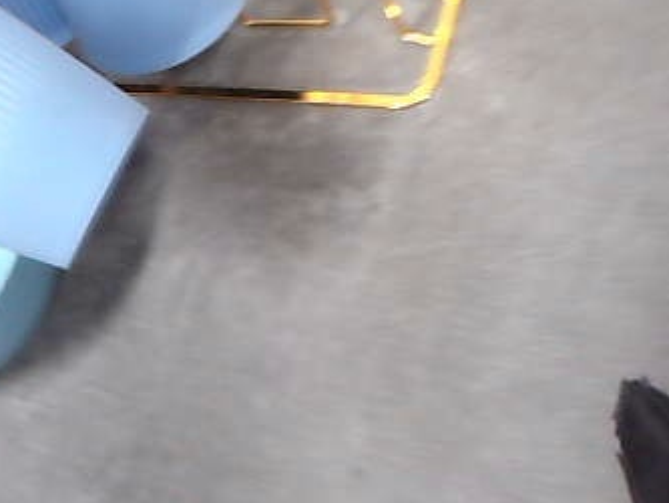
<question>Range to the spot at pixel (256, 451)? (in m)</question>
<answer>0.329</answer>
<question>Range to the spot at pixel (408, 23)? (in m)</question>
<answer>0.391</answer>
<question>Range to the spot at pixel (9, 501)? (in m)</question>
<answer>0.353</answer>
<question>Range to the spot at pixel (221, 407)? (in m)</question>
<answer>0.341</answer>
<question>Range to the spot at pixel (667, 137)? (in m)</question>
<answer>0.330</answer>
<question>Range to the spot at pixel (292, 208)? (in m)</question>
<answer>0.370</answer>
